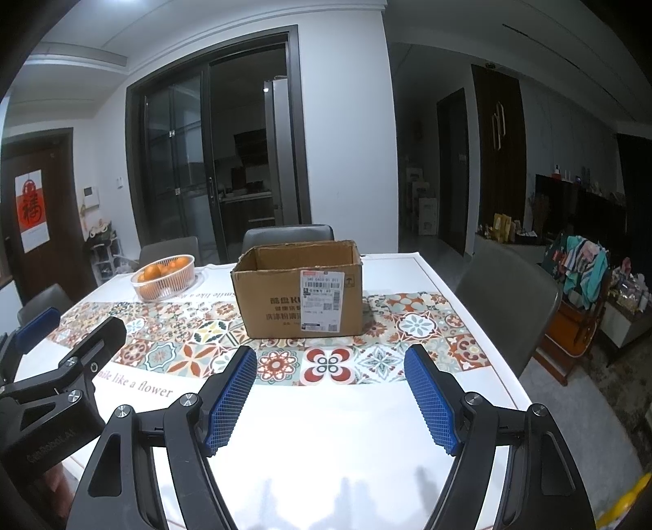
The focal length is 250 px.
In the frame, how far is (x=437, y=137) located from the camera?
2984 millimetres

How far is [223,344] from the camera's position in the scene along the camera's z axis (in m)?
0.472

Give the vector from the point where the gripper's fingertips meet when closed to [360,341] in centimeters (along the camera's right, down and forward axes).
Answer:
(5.7, 7.6, 33.3)

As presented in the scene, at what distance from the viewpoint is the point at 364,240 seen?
1682 millimetres

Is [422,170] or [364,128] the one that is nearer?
[364,128]

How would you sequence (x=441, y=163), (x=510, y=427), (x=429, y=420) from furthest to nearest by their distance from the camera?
(x=441, y=163)
(x=429, y=420)
(x=510, y=427)

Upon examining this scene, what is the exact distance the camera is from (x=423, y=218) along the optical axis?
3.466m

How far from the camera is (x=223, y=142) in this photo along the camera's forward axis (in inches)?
126.35

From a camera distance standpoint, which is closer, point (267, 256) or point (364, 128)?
point (267, 256)

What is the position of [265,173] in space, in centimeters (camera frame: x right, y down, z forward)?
(-98.7, -164.1, 350.8)

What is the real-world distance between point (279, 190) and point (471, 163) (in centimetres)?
208.6

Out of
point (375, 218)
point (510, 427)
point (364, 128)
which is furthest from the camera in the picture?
point (375, 218)

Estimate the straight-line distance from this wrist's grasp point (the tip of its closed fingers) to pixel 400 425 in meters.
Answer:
0.242

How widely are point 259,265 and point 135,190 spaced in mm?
1927

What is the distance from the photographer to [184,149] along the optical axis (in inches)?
59.93

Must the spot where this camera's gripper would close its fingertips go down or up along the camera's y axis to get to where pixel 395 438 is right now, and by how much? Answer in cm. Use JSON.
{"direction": "down", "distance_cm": 16.6}

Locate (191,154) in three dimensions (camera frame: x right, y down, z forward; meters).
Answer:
(-1.062, -0.975, 1.544)

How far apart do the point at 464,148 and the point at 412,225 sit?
1.507m

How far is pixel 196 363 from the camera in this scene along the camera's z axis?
0.419m

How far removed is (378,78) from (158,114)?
5.722ft

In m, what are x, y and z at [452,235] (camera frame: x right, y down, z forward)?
(1.661, -0.614, 3.069)

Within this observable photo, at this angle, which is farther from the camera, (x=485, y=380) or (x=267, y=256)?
(x=267, y=256)

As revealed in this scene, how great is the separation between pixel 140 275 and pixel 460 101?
10.988 ft

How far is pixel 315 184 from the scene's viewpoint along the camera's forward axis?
1.538m

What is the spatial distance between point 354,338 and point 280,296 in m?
0.161

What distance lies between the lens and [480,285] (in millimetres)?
569

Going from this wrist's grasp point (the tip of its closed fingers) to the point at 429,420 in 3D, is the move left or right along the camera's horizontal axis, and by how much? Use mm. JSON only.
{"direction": "right", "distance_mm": 38}
